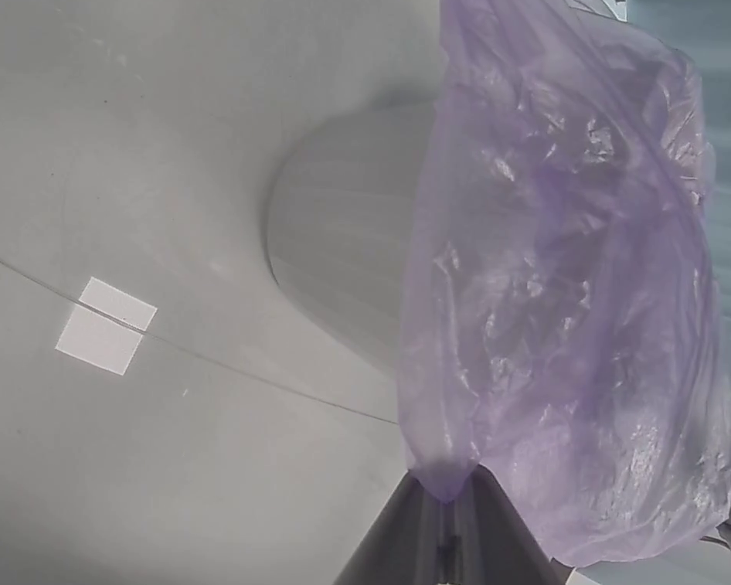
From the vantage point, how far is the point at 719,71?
20.26 inches

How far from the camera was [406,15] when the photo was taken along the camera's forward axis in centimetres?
30.5

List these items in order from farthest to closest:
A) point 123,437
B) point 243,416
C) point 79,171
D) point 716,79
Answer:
point 716,79
point 243,416
point 123,437
point 79,171

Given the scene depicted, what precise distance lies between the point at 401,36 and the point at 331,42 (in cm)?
7.6

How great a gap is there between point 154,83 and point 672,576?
2444mm

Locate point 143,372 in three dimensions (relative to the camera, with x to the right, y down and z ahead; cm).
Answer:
(-14.9, 5.3, 25.4)

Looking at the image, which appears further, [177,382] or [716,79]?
[716,79]

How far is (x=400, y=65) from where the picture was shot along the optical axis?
320 millimetres

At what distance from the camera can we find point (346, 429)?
1.286 feet

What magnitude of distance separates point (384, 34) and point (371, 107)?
6.6 cm

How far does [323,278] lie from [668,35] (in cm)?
73.2

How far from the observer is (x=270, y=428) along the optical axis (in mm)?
332

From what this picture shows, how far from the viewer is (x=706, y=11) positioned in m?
0.413

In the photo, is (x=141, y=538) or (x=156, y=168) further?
(x=141, y=538)

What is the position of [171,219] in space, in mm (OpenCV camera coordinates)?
(-123, -44, 243)

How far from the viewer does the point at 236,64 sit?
0.782 feet

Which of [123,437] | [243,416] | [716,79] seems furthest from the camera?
[716,79]

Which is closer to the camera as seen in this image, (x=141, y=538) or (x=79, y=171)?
(x=79, y=171)

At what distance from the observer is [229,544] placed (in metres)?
0.327

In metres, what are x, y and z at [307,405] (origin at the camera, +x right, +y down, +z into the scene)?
(-0.053, 0.100, 0.353)

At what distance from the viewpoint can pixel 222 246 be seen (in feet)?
0.885

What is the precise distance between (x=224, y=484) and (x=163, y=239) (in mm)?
202

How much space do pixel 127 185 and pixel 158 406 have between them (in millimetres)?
146
